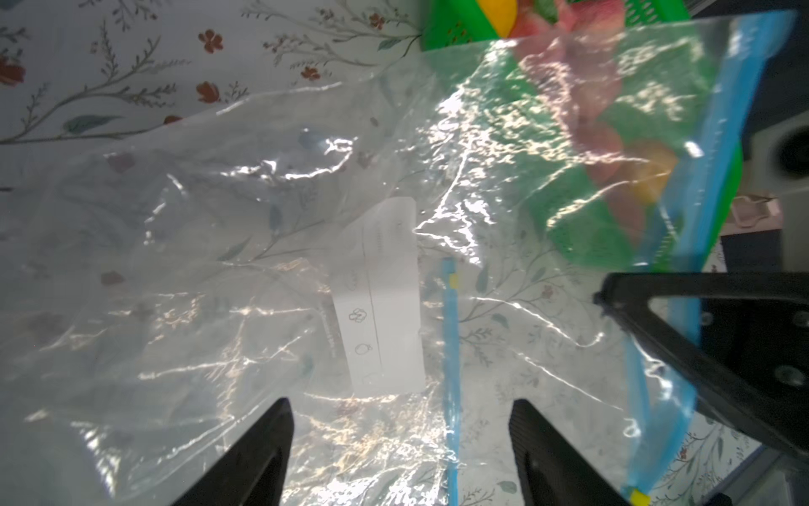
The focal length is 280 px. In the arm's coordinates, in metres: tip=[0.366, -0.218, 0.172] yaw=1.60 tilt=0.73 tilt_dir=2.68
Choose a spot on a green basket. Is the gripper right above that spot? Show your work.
Green basket: at (456, 16)
Going straight down, the gripper lands at: (334, 347)
Offset right in the image ≈ 0.069 m
Offset up in the image ≈ 0.231 m
Image right, in the arm's axes = (cos(yaw), sin(yaw)) = (cos(1.60), sin(1.60)) = (-0.029, 1.000)
Image up, in the arm's axes = (-sin(yaw), cos(yaw)) = (-1.000, -0.029)
Move = offset right · image right + offset up · image up = 0.069 · (-0.029, 1.000) + 0.231 · (-1.000, -0.029) = (-0.233, 0.062) m
New position = tip + move = (0.366, -0.218) + (-0.233, 0.062) = (0.133, -0.156) m
Length of the move = √((-0.233)² + 0.062²) = 0.241 m
Lined up (within 0.02 m)? 0.241 ≥ 0.02, so no
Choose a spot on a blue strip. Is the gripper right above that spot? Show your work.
Blue strip: at (448, 266)
Going straight down, the gripper lands at: (334, 347)
Offset right in the image ≈ 0.107 m
Offset up in the image ≈ 0.066 m
Image right, in the arm's axes = (cos(yaw), sin(yaw)) = (cos(1.60), sin(1.60)) = (-0.029, 1.000)
Image up, in the arm's axes = (-sin(yaw), cos(yaw)) = (-1.000, -0.029)
Move = offset right · image right + offset up · image up = 0.107 · (-0.029, 1.000) + 0.066 · (-1.000, -0.029) = (-0.069, 0.105) m
New position = tip + move = (0.366, -0.218) + (-0.069, 0.105) = (0.297, -0.113) m
Length of the move = √((-0.069)² + 0.105²) = 0.126 m
Lined up (within 0.02 m)? 0.126 ≥ 0.02, so no
